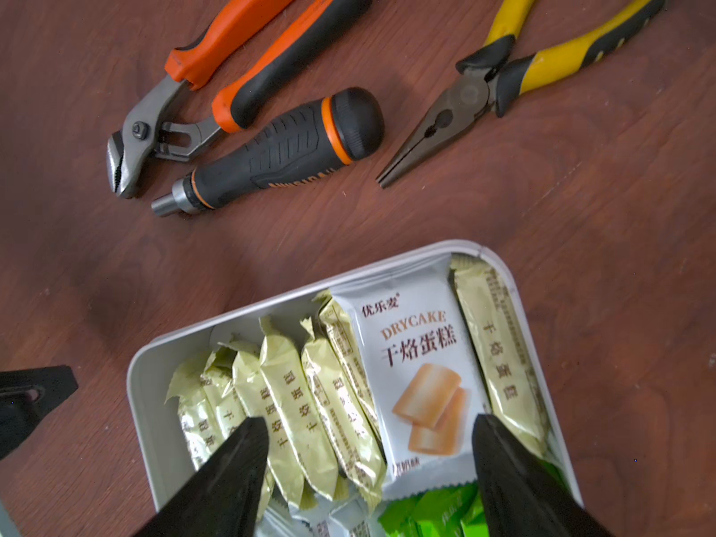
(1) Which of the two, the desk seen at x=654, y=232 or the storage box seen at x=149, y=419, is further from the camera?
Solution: the storage box
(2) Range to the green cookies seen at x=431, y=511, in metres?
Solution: 0.130 m
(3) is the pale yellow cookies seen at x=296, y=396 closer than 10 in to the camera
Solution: yes
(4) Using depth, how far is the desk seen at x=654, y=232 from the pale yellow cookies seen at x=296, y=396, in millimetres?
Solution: 187 mm
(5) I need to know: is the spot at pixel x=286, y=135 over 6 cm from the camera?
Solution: yes
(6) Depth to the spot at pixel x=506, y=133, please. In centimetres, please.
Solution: 15.0 cm
